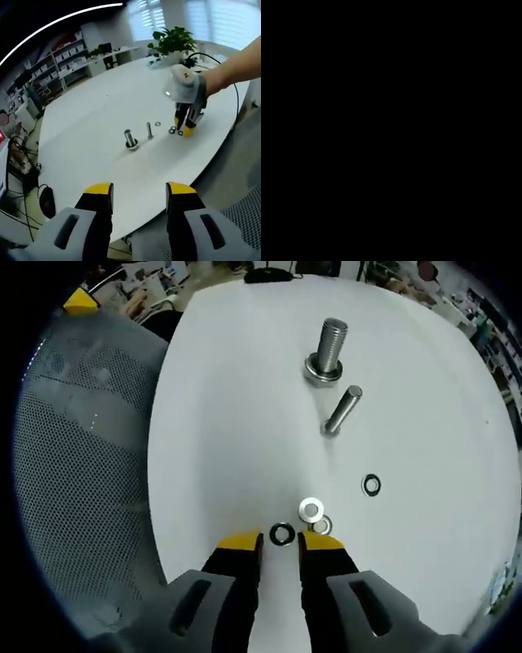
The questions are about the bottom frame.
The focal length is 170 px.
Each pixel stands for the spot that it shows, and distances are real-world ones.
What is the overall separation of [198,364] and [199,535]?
0.185 metres

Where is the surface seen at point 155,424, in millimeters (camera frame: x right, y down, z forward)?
(-129, -35, 154)

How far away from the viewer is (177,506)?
0.133 meters

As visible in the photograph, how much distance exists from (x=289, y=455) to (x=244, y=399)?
68 millimetres

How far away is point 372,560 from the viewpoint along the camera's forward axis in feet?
0.377

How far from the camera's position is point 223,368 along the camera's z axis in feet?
0.547

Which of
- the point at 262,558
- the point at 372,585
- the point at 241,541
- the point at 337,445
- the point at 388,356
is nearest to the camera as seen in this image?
the point at 372,585

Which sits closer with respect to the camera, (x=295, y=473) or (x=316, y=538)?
(x=316, y=538)

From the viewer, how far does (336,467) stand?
13.7 centimetres

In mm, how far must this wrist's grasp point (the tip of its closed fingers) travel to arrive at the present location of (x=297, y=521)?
9

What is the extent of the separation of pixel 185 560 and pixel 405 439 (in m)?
0.243

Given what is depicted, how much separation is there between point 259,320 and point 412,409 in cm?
23.4

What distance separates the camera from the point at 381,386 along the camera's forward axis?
15.5cm

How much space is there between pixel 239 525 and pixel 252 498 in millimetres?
25

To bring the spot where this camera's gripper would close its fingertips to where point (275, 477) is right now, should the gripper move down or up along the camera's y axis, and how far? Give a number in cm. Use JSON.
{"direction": "up", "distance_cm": 3.9}

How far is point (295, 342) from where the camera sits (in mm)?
173

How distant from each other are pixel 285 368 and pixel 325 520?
0.148 m

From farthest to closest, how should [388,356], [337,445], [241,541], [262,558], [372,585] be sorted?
[388,356] > [337,445] > [262,558] > [241,541] > [372,585]

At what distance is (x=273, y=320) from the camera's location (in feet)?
0.616

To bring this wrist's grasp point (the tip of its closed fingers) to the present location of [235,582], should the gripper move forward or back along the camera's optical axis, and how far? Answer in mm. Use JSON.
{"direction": "back", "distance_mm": 74}

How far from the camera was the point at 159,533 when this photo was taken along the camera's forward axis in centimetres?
12.6

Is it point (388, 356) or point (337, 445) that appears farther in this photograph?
point (388, 356)

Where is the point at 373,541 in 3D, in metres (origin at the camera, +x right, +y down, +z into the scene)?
(0.087, 0.074, 0.119)

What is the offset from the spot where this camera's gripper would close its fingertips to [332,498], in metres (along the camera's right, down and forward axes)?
(0.036, -0.022, 0.003)

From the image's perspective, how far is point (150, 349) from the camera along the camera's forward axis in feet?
0.561

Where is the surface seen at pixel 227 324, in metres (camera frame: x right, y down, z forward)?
(-0.067, -0.193, 0.191)

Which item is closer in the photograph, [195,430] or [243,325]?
[195,430]
